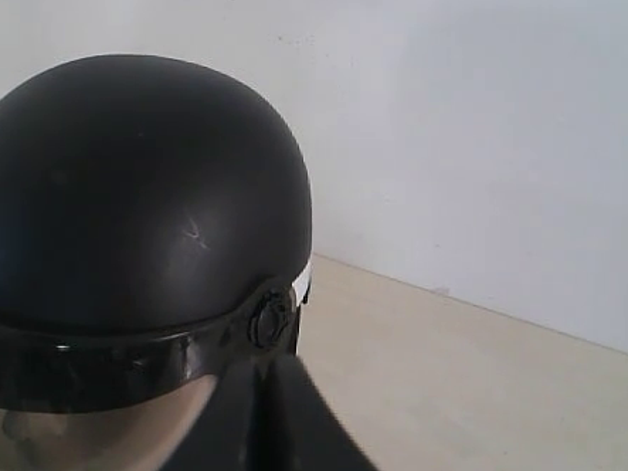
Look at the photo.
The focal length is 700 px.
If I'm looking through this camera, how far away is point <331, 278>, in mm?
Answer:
roughly 882 mm
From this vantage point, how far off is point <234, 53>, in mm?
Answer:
roughly 826 mm
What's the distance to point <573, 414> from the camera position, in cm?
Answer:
roughly 70.6 cm
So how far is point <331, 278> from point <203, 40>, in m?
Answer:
roughly 0.333 m
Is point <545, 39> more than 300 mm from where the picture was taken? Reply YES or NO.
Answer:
YES
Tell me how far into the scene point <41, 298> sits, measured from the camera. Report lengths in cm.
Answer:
roughly 26.5 cm
